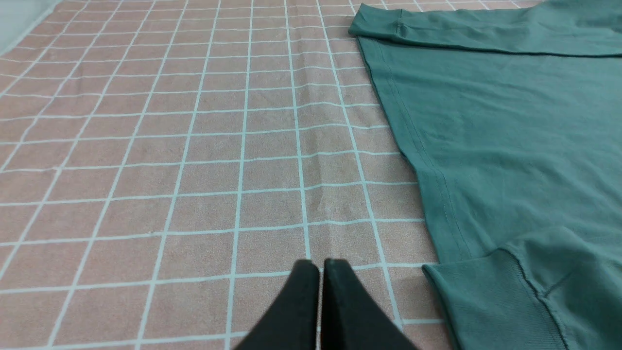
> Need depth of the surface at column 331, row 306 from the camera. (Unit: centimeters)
9.7 centimeters
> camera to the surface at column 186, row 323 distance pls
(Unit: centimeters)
25.0 centimeters
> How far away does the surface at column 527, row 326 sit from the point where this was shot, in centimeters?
24.4 centimeters
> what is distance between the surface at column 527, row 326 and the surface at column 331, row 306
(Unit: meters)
0.194 meters
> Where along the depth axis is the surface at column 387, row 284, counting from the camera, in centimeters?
27.0 centimeters
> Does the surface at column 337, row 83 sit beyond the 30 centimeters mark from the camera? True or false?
True
